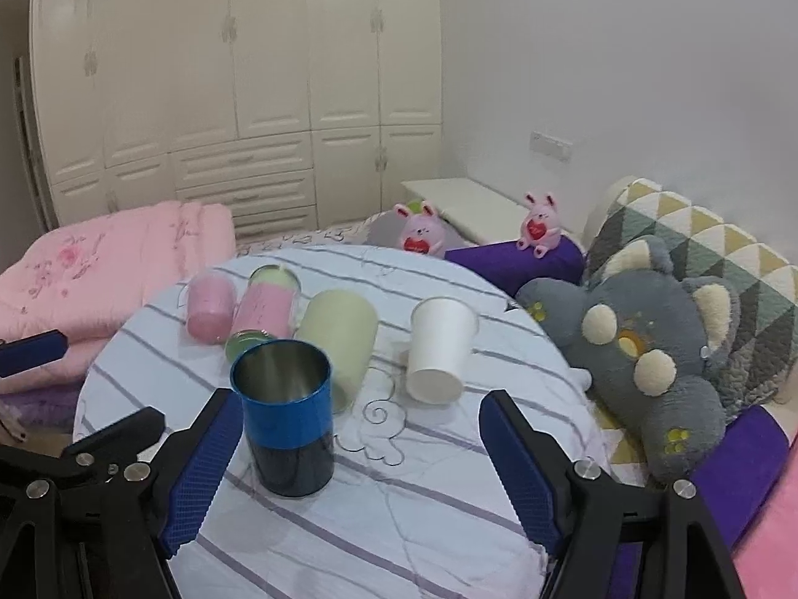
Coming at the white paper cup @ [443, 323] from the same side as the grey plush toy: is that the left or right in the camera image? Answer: right
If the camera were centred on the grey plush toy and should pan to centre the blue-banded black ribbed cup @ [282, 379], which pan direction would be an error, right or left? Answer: right
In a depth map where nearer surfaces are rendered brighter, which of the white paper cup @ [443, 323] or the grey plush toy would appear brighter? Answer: the white paper cup
